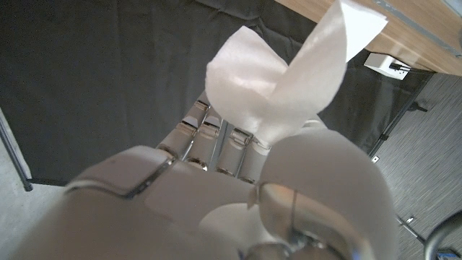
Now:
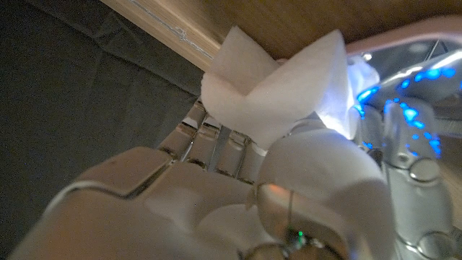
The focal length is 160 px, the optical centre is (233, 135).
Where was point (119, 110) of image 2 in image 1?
[153, 40]
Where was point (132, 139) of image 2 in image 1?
[172, 70]
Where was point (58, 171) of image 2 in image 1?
[123, 111]
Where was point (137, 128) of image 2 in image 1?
[173, 57]
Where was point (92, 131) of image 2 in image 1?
[137, 68]
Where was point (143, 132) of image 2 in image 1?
[179, 60]
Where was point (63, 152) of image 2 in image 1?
[121, 92]
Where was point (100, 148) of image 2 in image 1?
[148, 84]
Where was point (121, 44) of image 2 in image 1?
out of view
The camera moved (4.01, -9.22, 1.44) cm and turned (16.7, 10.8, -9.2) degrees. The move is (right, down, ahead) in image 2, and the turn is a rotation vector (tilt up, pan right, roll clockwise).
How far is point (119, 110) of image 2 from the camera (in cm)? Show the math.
In image 1: (153, 40)
Lens distortion: small, but non-square pixels can throw off triangulation
Depth by eye ≈ 47.0 cm
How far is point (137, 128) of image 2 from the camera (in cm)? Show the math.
In image 1: (173, 57)
Lens distortion: small, but non-square pixels can throw off triangulation
Depth by eye ≈ 49.3 cm
